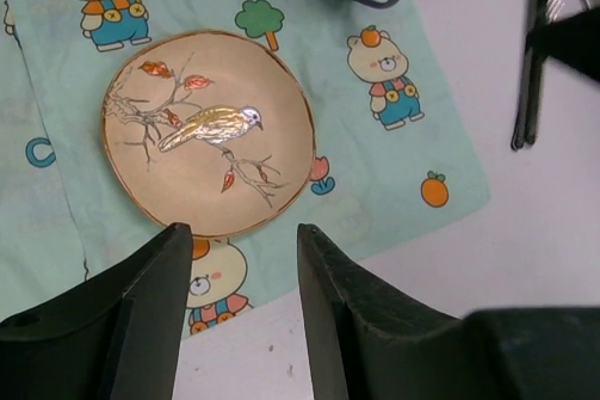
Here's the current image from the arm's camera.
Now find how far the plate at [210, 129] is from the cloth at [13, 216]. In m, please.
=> 0.188 meters
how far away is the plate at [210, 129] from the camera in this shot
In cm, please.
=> 44.8 centimeters
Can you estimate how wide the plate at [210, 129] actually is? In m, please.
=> 0.194 meters
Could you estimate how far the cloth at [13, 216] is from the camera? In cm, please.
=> 39.3 centimeters
